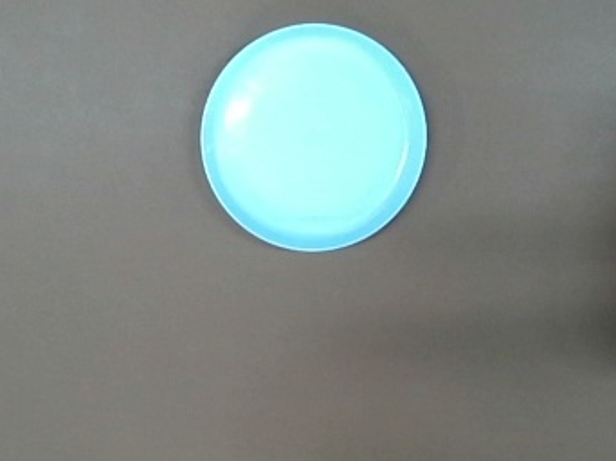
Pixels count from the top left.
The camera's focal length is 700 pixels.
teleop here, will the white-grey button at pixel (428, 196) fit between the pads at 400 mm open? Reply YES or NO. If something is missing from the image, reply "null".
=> null
At which pixel can you see a blue plate, and how far away, in mm? If something is missing from the image, reply "null".
=> (314, 137), 583 mm
